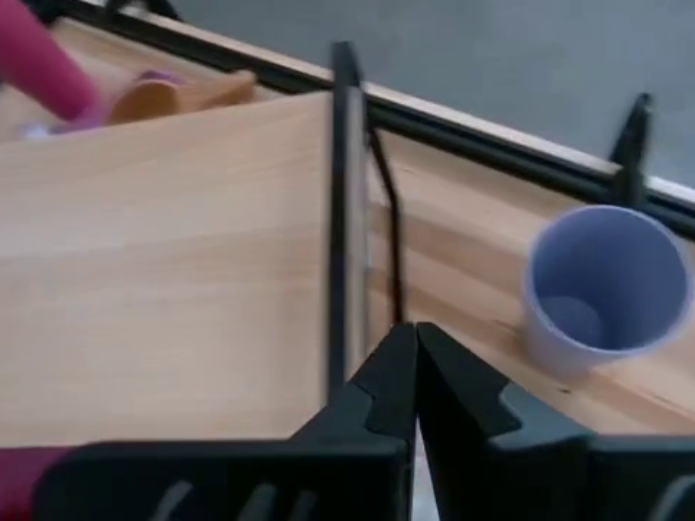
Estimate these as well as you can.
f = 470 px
Input: What's the distance between pixel (x=197, y=417) and pixel (x=691, y=361) in millimetres?
Output: 314 millimeters.
Input: Between pixel (x=691, y=361) and pixel (x=588, y=161), which is at greater depth?
Output: Pixel (x=588, y=161).
Input: What is the distance between pixel (x=427, y=301) and pixel (x=588, y=161), measured point to point in millimetres?
Output: 173 millimeters.
Input: Tell me which of pixel (x=427, y=301) and pixel (x=475, y=381) is more distant from the lens.
Output: Pixel (x=427, y=301).
Input: What margin of depth does pixel (x=681, y=369) have over pixel (x=633, y=243) in millimetres?
Output: 61 millimeters.
Input: In this picture, how far from the camera is pixel (x=197, y=417) in millimetres?
Output: 227 millimeters.
